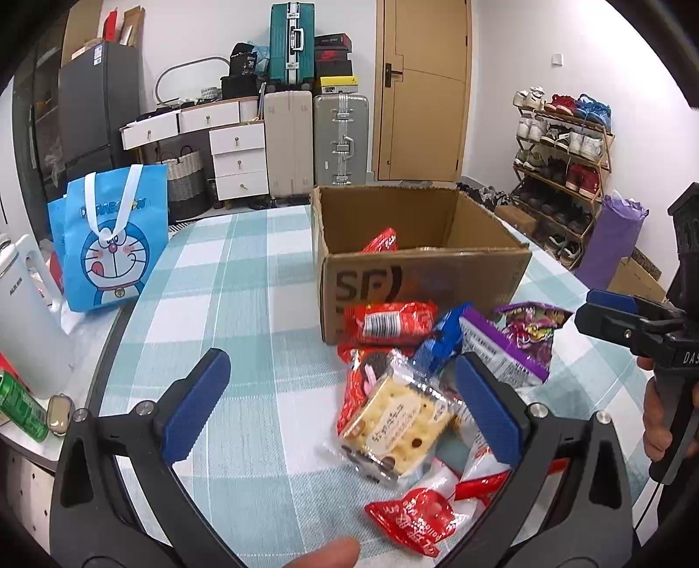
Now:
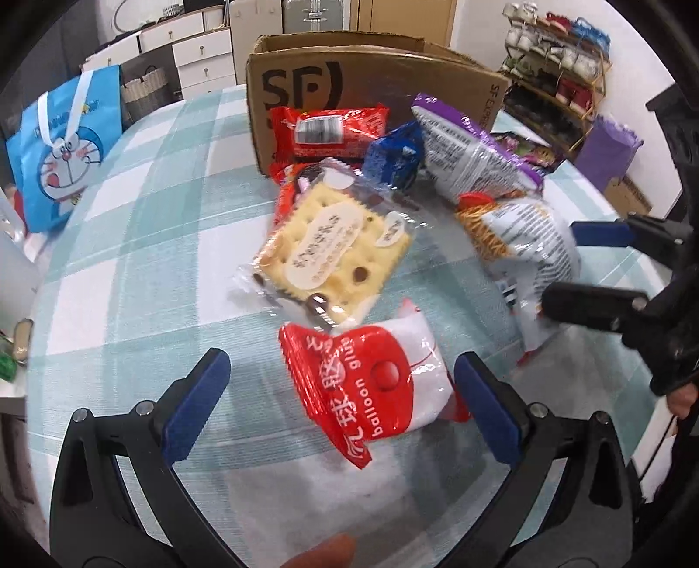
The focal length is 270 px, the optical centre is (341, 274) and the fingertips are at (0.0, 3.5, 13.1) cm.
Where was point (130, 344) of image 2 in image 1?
[223, 481]
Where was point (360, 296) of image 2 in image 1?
[415, 455]
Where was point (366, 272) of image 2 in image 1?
[420, 441]
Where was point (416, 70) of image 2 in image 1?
[460, 264]
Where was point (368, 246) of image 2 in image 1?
[422, 424]
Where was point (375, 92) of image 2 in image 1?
[426, 287]
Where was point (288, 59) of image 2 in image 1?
[360, 263]
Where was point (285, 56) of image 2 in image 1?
[358, 260]
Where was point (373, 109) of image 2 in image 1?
[424, 305]
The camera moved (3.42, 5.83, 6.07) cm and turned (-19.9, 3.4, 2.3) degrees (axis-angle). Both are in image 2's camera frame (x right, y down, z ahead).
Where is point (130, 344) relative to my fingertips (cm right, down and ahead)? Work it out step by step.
Same point in image 1: (223, 481)
Lens distortion: too large to triangulate
Estimated depth: about 11.9 cm
Right of the camera: about -12.5 cm
Down from the camera: about 4.2 cm
Offset = (right, down, depth) - fingertips = (-12.5, 4.2, 11.9) - (0.0, 3.5, 13.1) = (-12.5, 0.7, -1.2) cm
Would the fingertips close on that exact spot? no
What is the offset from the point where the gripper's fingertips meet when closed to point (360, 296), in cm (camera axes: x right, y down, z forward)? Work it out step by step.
Same point in image 1: (415, 455)
Lens distortion: too large to triangulate
Estimated depth: about 12.4 cm
Right of the camera = (x - centre x) * depth / focal length = (360 - 341) * 12.4 / 270 = 0.9 cm
Down from the camera = (y - centre y) * depth / focal length = (296 - 274) * 12.4 / 270 = 1.0 cm
Offset = (right, down, depth) - fingertips = (0.9, 1.0, 12.4) - (0.0, 3.5, 13.1) = (0.9, -2.5, -0.7) cm
Would the fingertips close on that exact spot? no
